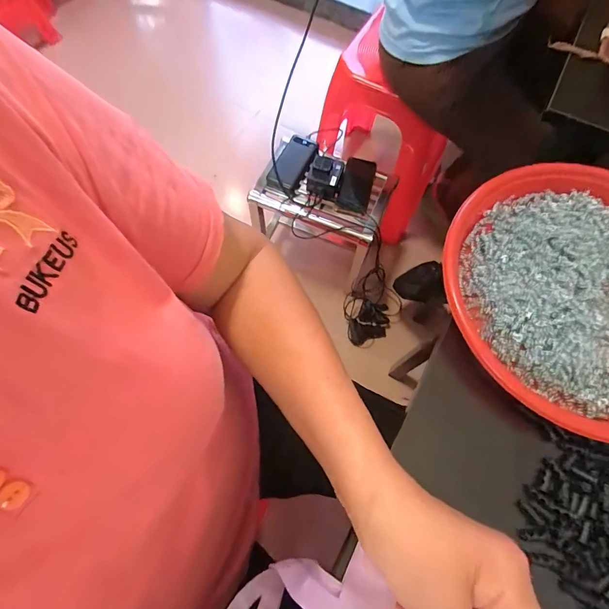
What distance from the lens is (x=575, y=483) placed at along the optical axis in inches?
10.37

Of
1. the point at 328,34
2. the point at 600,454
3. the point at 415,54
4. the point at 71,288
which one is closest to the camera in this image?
the point at 71,288

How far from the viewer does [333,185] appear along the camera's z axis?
0.85m

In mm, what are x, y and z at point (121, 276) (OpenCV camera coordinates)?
(-100, -15, 204)

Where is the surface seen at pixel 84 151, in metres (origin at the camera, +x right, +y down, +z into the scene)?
(-0.112, -0.078, 0.188)

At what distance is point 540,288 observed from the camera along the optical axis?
30.3 cm

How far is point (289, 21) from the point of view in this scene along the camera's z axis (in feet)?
5.29

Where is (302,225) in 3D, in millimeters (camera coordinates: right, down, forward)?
(-4, -189, 890)

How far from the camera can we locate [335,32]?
5.285ft

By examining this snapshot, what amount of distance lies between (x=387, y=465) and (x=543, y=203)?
279 millimetres

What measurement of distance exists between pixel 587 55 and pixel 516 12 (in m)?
0.33

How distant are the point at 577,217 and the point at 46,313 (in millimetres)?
404

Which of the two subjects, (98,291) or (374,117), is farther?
(374,117)

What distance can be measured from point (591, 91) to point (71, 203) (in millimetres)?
648

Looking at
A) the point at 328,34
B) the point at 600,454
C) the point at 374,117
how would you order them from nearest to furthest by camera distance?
the point at 600,454 < the point at 374,117 < the point at 328,34

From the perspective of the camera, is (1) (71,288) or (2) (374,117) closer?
(1) (71,288)

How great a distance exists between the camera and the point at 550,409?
10.47 inches

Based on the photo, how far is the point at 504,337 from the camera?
29.8 centimetres

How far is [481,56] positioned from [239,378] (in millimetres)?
726

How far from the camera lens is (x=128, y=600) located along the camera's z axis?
0.21 meters

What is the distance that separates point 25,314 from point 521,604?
0.27 meters

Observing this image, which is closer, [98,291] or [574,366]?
[98,291]

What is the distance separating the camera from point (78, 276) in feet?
0.60
